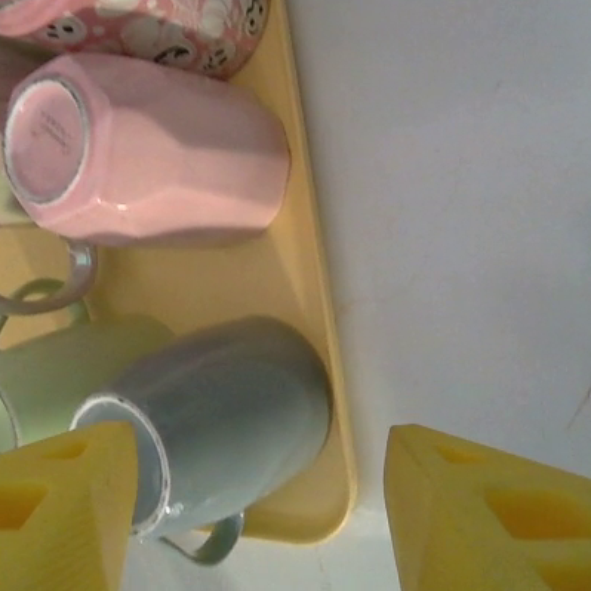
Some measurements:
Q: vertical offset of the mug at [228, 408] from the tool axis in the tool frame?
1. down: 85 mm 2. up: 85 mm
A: 1. down: 85 mm
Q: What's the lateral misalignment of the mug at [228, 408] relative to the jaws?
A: left: 12 mm
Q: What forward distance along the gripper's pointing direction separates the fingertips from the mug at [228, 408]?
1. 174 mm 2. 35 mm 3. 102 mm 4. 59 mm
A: 3. 102 mm
